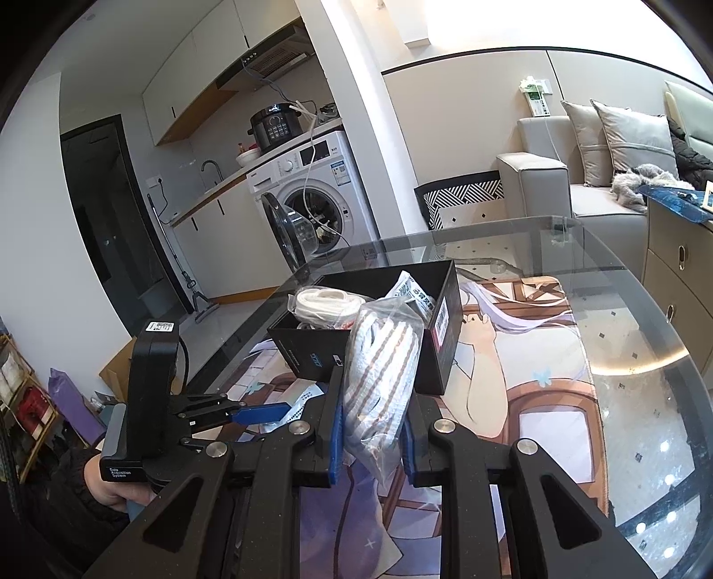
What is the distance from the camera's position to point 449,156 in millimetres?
1407

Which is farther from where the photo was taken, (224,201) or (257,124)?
(224,201)

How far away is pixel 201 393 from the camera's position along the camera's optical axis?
0.352 meters

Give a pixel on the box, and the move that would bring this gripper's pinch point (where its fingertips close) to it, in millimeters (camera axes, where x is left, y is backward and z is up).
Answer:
(446, 330), offset (-66, -103, 17)

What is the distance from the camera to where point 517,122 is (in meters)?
1.097

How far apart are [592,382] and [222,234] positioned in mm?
2072

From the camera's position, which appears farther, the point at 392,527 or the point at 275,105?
the point at 275,105

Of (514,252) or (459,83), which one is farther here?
(459,83)

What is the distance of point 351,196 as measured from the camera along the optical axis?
117.9cm

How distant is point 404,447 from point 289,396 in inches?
9.33

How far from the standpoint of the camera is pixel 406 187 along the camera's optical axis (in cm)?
132.6

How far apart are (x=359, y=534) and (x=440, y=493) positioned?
6.3 cm

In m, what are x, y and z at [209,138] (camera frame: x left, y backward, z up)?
(1.462, -1.805, 1.547)

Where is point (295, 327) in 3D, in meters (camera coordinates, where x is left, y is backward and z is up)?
(0.086, -0.310, -0.022)

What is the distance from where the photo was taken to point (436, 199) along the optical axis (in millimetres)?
1556

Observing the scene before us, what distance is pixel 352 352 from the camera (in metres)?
0.101

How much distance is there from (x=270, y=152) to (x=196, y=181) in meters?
1.431

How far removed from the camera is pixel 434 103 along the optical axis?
1.234 m
